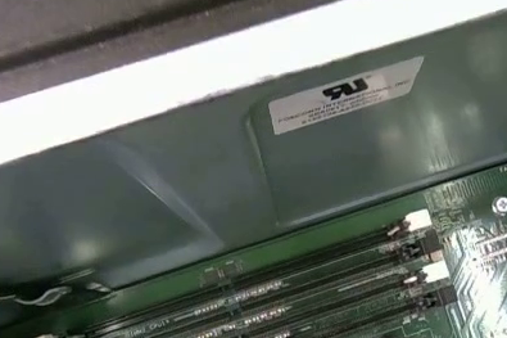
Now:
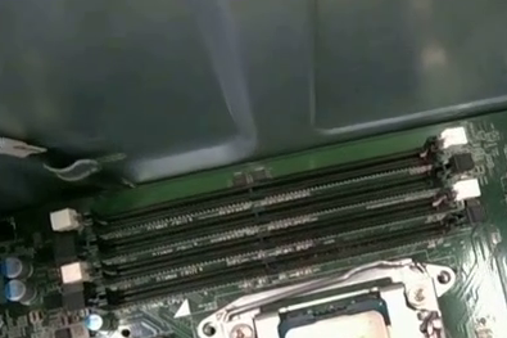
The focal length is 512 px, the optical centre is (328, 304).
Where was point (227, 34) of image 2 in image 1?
[180, 196]
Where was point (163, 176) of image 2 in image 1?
[135, 280]
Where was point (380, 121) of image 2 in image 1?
[344, 205]
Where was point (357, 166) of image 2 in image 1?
[326, 251]
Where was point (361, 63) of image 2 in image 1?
[317, 182]
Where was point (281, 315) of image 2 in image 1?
out of view
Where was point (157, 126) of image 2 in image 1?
[122, 252]
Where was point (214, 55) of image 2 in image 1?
[170, 208]
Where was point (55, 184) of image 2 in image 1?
[28, 308]
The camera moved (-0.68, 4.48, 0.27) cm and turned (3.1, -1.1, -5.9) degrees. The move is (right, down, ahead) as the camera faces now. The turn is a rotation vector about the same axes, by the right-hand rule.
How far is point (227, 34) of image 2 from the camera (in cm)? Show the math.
Same point in image 1: (180, 196)
Lens distortion: small
With the camera's turn undone = (180, 196) rotated by (-3.1, 1.1, 5.9) degrees = (202, 211)
Disparity in y = 211 − 34 = 177 px
Pixels from centre = 211 − 304 = -93 px
Depth = (focal length × move down − pixels from centre × move ahead) / disparity = (512 × 4.48 − (-93) × 0.27) / 177 = (2293.76 − (-25.11)) / 177 = 2318.87 / 177 = 13.1 cm
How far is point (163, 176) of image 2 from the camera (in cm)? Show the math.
Same point in image 1: (135, 280)
Lens distortion: small
With the camera's turn undone = (135, 280) rotated by (-3.1, 1.1, 5.9) degrees = (149, 289)
Disparity in y = 289 − 176 = 113 px
Pixels from centre = 289 − 304 = -15 px
Depth = (focal length × move down − pixels from centre × move ahead) / disparity = (512 × 4.48 − (-15) × 0.27) / 113 = (2293.76 − (-4.05)) / 113 = 2297.81 / 113 = 20.3 cm
